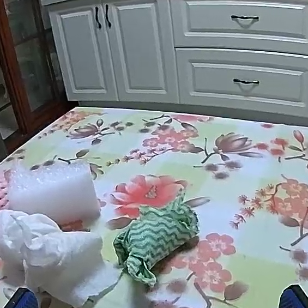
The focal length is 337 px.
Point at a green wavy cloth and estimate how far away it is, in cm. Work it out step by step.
Position in the image: (157, 235)
Endpoints: (137, 217), (174, 253)
Size in the image = √((174 - 137)² + (253 - 217)²) = 52 px
Actual size ≈ 4.2 cm
Depth = focal length · actual size / size in the image = 337 · 4.2 / 52 = 27.2 cm
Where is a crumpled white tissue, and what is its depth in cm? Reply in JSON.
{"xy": [47, 250], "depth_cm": 22.4}
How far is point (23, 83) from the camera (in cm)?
190.0
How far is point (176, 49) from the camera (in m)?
1.595
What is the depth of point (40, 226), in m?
0.274
